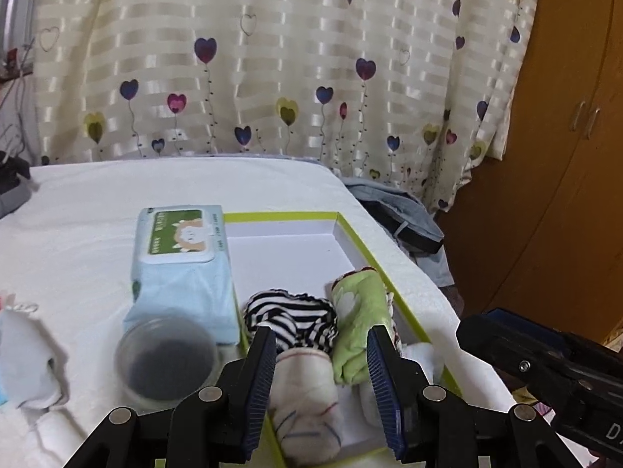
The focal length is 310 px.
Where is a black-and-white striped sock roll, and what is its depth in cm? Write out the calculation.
Location: (290, 315)
Opposite edges: (244, 320), (337, 323)
Size in the image = sqrt((337 - 244)^2 + (323 - 320)^2) = 93 px
Physical size ≈ 7.3 cm
Distance = focal length * physical size / size in the image = 310 * 7.3 / 93 = 24.3 cm
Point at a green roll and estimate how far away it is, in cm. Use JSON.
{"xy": [360, 310], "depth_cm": 23.6}
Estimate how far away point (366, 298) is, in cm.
24.4
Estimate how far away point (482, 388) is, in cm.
25.6
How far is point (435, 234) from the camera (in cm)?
73.8
